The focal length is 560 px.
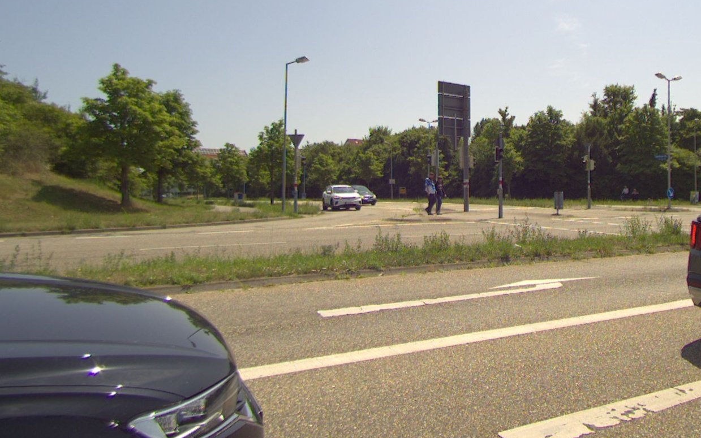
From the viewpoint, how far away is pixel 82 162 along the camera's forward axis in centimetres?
3614

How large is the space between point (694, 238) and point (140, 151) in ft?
93.5

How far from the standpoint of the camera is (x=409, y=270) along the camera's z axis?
879cm

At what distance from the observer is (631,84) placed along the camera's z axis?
62999 mm

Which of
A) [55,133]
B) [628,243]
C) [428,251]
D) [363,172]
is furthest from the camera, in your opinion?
[363,172]

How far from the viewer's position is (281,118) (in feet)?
143

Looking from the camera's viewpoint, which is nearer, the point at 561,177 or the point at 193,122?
the point at 193,122

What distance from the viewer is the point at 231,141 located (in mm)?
54381

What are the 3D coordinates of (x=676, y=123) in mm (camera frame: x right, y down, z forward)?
(36700, -10199, 57877)

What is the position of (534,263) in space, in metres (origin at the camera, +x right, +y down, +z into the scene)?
(3.21, 0.75, 9.43)

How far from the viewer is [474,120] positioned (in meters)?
77.2

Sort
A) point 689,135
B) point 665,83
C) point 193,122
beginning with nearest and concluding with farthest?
1. point 665,83
2. point 193,122
3. point 689,135

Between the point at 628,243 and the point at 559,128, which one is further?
the point at 559,128

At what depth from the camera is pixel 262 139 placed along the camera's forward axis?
43.1m

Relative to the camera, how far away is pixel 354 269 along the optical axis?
8779 millimetres

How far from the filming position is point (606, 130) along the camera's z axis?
2266 inches

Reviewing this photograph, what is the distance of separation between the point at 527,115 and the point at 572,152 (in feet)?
21.8

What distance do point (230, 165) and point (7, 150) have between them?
24297 mm

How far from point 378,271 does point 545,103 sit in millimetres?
57402

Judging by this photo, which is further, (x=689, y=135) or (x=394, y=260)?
(x=689, y=135)

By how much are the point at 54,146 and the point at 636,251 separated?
33.5 metres

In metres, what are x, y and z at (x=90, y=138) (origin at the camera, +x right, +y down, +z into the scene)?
(-12.20, -3.75, 28.35)

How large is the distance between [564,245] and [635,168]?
169 ft
